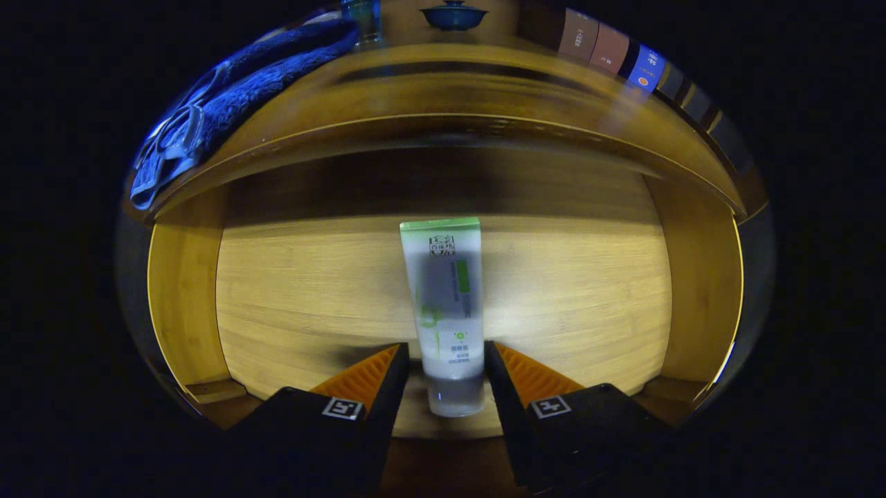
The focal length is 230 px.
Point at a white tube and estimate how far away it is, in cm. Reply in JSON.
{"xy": [446, 304], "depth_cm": 11.8}
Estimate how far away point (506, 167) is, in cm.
16.6
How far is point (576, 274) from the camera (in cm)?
15.3
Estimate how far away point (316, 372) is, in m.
0.137
